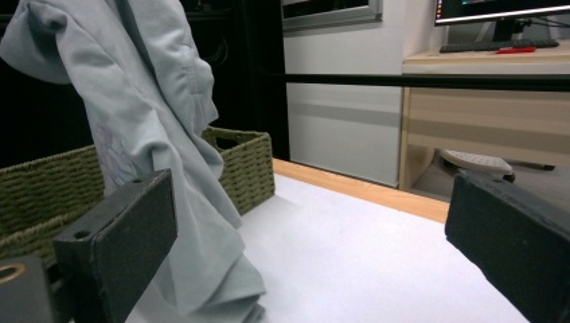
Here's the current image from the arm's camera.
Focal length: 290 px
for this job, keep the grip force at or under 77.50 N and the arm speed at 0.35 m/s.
camera distance: the point at [233, 308] less than the point at [328, 58]? Return a boolean.
Answer: True
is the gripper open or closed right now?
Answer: it's open, with a wide gap between its two dark jaws.
If you stretched a string from the point at [312, 78] straight to the shirt near [153, 101], how long would it be (cm)? Tell me briefly.
Answer: Just about 117.0 centimetres.
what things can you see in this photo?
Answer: there's a light grey-blue garment, a green woven basket, a white table, and a desk with a monitor and keyboard in the background.
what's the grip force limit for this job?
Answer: 77.50 N
How far away from the viewer does the point at [238, 277] sit (cm)? Tell me briefly.
Answer: The camera is 28.8 centimetres from the point at [238, 277].
How far from the camera would you say the shirt near [153, 101] is (cm)? Tell me briefly.
Answer: 26.8 centimetres.
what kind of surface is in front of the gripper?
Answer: a white tabletop with a wood-coloured edge
